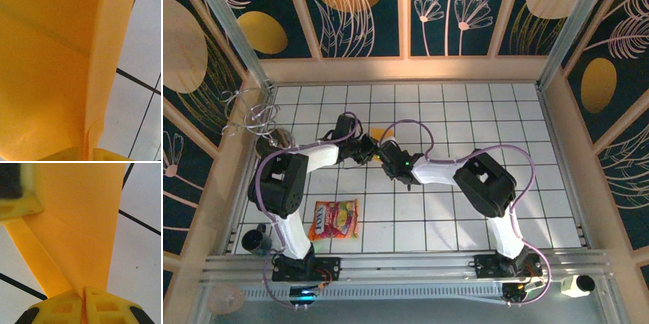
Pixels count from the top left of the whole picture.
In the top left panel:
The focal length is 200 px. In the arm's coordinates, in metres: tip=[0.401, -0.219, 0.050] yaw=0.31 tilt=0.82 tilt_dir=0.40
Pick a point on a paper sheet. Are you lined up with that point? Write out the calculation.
Paper sheet: at (38, 64)
Going straight down, the gripper lands at: (41, 127)
Gap right in the picture ~ 0.002 m
Gap up in the picture ~ 0.038 m
Picture right, in the arm's axes = (cos(yaw), sin(yaw)) = (cos(0.31), sin(0.31)) = (0.952, 0.305)
Picture up, in the arm's axes = (-sin(yaw), cos(yaw)) = (-0.305, 0.952)
Move = gap right * picture right + gap up * picture up = 0.002 * (0.952, 0.305) + 0.038 * (-0.305, 0.952) = (-0.010, 0.037) m
New position = tip + move = (0.401, -0.219) + (-0.010, 0.037) = (0.391, -0.182) m
Length of the move = sqrt((-0.010)**2 + 0.037**2) = 0.038 m
Lined up (within 0.02 m)? 0.038 >= 0.02, so no
